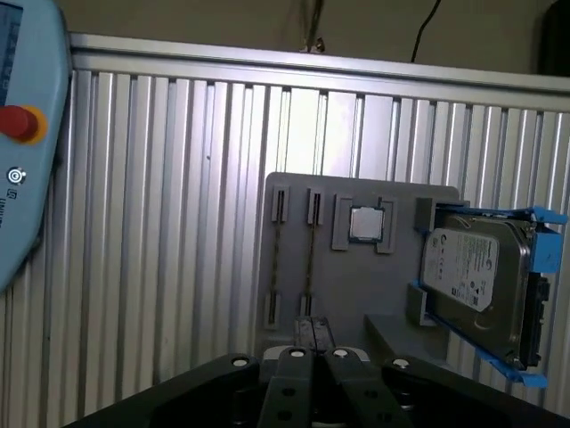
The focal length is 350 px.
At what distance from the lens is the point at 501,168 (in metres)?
0.38

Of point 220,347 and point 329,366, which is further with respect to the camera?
point 220,347

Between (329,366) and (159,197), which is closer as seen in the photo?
(329,366)

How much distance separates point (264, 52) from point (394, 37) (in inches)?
32.26

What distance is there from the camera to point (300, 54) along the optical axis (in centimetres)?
36.5

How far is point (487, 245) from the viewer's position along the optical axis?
0.27m

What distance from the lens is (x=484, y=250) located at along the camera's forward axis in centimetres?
26.9

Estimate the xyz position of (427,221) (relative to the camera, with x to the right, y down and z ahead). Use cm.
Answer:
(13.9, 0.3, 34.2)

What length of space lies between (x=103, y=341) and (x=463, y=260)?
0.37 meters

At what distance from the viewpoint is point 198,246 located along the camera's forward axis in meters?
0.38

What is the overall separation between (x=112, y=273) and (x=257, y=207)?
0.557 ft

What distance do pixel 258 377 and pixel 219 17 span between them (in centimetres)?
105.6

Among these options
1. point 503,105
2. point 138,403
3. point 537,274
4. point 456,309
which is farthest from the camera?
point 503,105

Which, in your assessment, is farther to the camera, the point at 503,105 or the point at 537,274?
the point at 503,105

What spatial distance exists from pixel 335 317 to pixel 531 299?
190 mm

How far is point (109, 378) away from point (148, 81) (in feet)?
1.05

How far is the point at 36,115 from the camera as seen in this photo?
32.9 centimetres

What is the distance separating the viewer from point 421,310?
34.2 centimetres

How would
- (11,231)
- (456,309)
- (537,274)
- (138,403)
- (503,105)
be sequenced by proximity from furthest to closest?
(503,105) → (11,231) → (456,309) → (537,274) → (138,403)

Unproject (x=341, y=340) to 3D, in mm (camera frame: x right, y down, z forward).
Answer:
(60, 131, 378)

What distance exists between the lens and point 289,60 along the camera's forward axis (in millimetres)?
364

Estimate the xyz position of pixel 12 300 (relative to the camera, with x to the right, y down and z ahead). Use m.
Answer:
(-0.293, 0.089, 0.374)

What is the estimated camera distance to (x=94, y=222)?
369 mm
